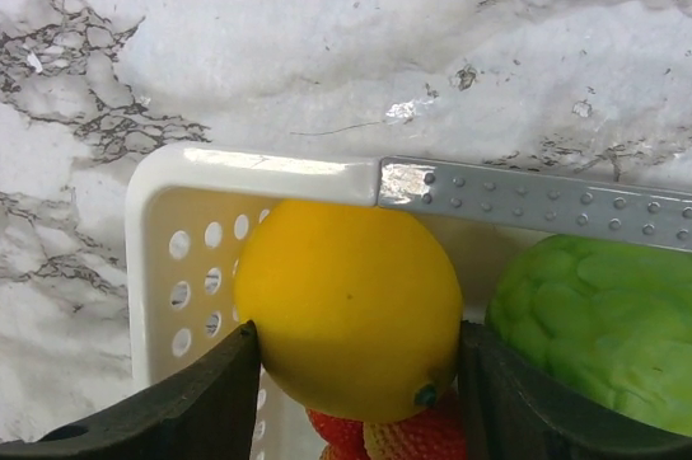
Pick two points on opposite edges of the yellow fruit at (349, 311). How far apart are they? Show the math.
Real span ≈ 6.7 cm
Opposite edges: (235, 296), (458, 326)
Span in the image = sqrt((458 - 235)^2 + (326 - 296)^2) = 225 px
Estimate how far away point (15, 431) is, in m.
0.277
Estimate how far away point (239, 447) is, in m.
0.121
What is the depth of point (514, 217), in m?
0.102
